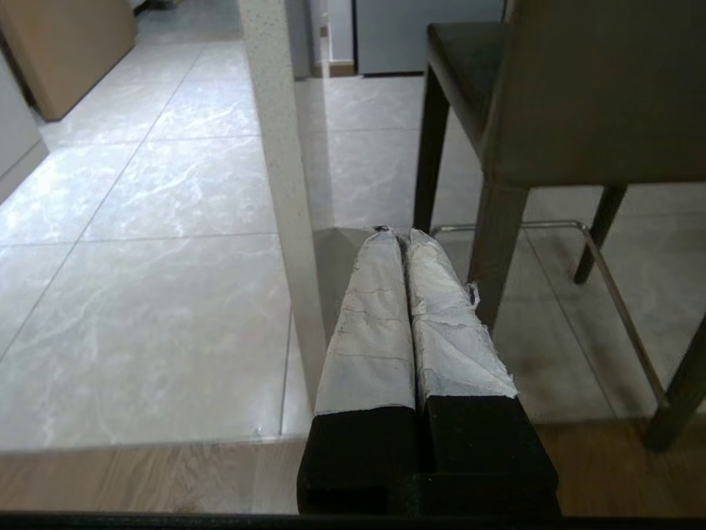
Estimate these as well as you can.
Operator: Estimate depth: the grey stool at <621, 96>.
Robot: The camera is 39.9 cm from the grey stool at <621, 96>.
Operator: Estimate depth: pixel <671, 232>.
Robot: The camera is 124.9 cm from pixel <671, 232>.
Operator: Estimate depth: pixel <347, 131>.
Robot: The camera is 176.6 cm from pixel <347, 131>.
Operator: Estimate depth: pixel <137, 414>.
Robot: The camera is 88.9 cm from pixel <137, 414>.
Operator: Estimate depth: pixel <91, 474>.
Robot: The camera is 80.7 cm from pixel <91, 474>.
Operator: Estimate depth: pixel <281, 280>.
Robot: The camera is 115.8 cm from pixel <281, 280>.
